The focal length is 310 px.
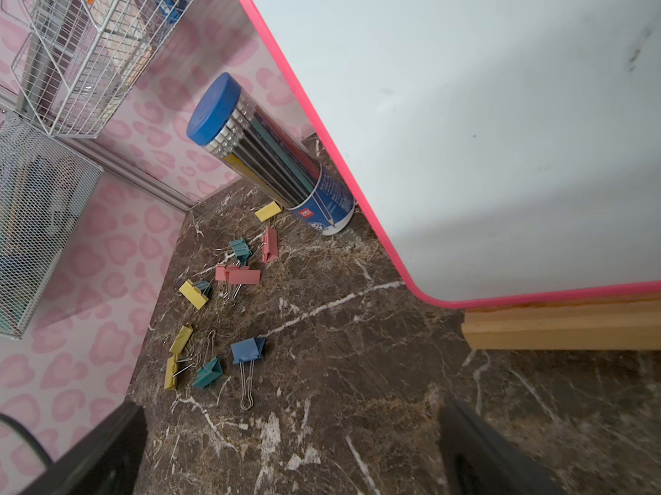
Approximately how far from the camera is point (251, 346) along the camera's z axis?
1.290ft

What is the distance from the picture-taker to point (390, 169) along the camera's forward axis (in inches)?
6.90

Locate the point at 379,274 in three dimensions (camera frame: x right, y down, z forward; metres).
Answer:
(0.049, 0.026, 0.335)

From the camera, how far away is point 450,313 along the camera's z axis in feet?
0.91

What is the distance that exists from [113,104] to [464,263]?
468mm

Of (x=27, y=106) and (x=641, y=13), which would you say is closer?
(x=641, y=13)

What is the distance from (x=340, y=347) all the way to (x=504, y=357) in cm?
14.5

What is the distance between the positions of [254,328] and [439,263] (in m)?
0.30

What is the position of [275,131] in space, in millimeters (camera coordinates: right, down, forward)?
(-56, -108, 301)

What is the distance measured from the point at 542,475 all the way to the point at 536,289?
14.2cm

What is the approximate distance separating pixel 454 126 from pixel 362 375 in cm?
22.5

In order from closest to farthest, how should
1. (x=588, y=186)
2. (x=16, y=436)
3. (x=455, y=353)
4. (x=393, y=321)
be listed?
1. (x=588, y=186)
2. (x=455, y=353)
3. (x=393, y=321)
4. (x=16, y=436)

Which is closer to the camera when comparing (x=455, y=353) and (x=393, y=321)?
(x=455, y=353)

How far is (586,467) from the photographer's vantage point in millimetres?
199

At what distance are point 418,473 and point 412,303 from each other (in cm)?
12.4

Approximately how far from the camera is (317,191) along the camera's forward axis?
346 mm

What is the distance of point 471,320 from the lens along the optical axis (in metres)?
0.21

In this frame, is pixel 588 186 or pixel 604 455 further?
pixel 604 455

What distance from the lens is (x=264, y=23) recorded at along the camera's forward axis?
0.477 ft

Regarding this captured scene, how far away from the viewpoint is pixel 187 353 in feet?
1.68

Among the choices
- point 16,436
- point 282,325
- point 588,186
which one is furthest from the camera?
point 16,436

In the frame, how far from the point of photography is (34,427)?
517mm

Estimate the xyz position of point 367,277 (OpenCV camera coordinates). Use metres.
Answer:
(0.038, 0.030, 0.343)
